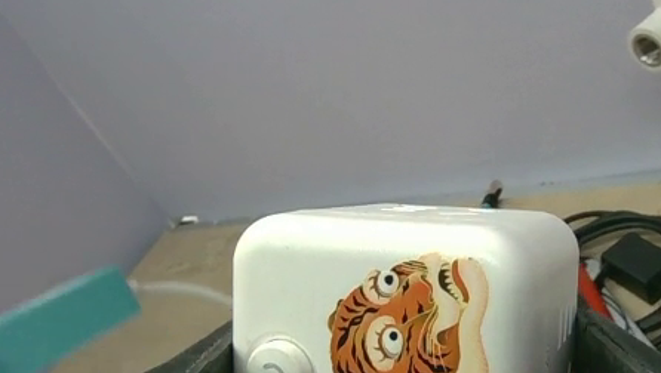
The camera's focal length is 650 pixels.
Q: So how far away from us is the point at (575, 116) in this picture? Measure in cm.
A: 56.6 cm
Q: what is distance of the point at (98, 193) to the camera
Measure in cm.
A: 90.0 cm
Q: Quick one: depth of the point at (432, 194)? Measure in cm.
A: 70.2 cm
Q: Is the separation between the point at (57, 313) and the camera under 16 cm?
A: No
Q: Give me the depth of the point at (354, 68). Measure in cm.
A: 64.7 cm
Q: At what distance from the camera does the point at (322, 30) appear? Measure in cm.
A: 63.4 cm
